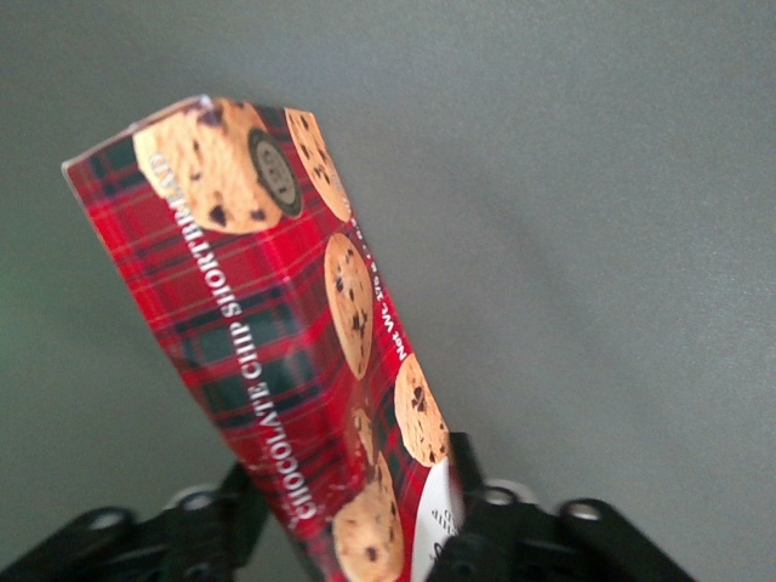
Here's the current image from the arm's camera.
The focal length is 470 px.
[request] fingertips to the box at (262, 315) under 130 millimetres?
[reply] Yes.
